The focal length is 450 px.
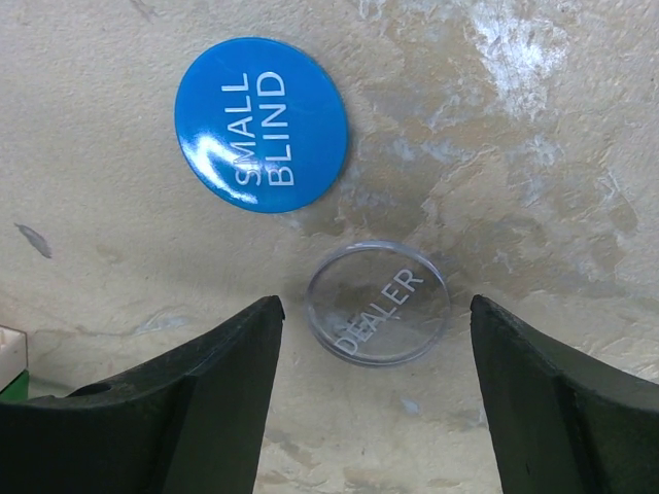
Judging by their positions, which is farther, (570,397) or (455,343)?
(455,343)

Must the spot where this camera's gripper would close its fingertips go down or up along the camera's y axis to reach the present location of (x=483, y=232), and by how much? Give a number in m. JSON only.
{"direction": "up", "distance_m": 0.033}

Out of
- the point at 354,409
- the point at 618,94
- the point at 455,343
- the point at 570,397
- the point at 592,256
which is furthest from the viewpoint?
the point at 354,409

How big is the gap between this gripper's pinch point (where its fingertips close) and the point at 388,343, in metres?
0.02

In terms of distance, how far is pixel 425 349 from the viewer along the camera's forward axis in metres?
0.16

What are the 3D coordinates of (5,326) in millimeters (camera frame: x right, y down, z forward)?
(-127, 32, 189)

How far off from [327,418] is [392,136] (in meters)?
0.12

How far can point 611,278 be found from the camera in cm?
13.9

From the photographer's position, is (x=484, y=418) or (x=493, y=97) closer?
(x=493, y=97)

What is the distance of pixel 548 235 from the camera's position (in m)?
0.14

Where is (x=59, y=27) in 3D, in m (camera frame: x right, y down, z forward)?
(-0.075, -0.061, 0.134)

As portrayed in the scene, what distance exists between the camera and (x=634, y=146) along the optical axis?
0.12 meters

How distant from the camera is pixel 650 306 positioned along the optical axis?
0.14 metres

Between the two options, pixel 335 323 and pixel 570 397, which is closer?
pixel 570 397

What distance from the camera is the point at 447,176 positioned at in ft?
0.44

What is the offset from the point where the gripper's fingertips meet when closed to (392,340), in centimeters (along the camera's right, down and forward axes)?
(0.9, 0.6, 1.6)

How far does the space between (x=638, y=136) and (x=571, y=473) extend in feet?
0.32

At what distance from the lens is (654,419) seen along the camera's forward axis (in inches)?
1.93

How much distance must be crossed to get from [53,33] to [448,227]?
0.13m

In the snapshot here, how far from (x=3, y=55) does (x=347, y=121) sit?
101 mm

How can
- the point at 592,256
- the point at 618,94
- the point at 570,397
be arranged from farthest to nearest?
the point at 592,256 → the point at 618,94 → the point at 570,397

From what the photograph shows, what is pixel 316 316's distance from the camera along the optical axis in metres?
0.16

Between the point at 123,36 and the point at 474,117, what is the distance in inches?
3.99

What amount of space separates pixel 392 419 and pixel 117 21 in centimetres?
16.6

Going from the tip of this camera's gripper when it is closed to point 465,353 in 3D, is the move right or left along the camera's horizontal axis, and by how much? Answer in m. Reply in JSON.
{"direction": "right", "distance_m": 0.036}

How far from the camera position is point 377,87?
126 millimetres

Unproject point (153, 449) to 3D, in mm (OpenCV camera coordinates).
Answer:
(-24, 28, 65)
